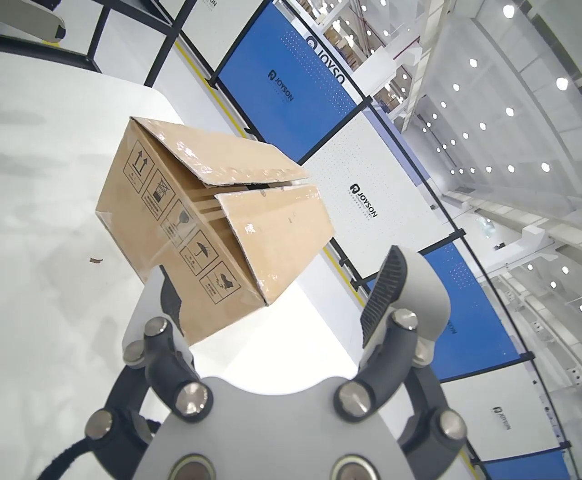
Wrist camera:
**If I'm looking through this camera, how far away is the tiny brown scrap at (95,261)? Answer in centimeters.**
Roughly 27.6 cm.

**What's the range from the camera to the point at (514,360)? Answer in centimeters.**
Close to 201.7 cm.

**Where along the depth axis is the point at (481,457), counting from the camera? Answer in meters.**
2.393 m from the camera.

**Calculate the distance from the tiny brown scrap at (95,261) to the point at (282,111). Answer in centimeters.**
257.7 cm or so.

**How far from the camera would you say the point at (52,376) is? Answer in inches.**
It's roughly 7.8 in from the lens.

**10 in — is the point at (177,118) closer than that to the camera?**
No

